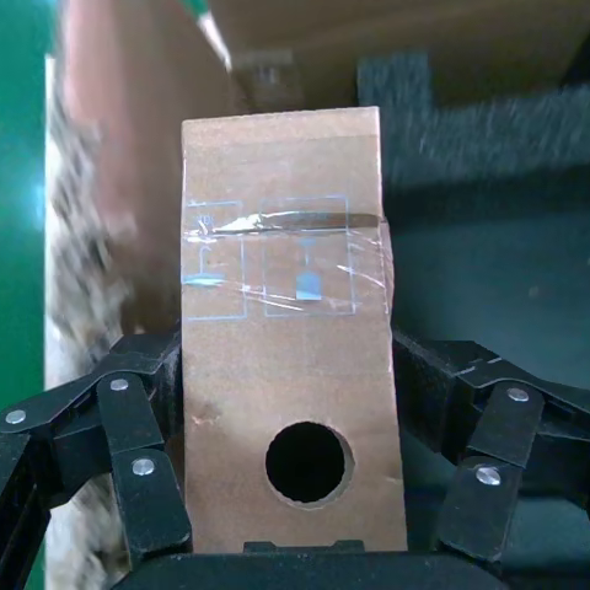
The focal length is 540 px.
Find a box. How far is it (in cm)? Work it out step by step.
Position in the image: (289, 400)
Edges: (182, 340), (389, 328)
Span in the image = √((389 − 182)² + (340 − 328)²) = 207 px
Real span ≈ 5.3 cm
Distance = focal length × real span ÷ span in the image = 540 × 5.3 ÷ 207 = 13.8 cm
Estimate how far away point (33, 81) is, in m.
0.384
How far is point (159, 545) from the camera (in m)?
0.078
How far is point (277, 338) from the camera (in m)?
0.138
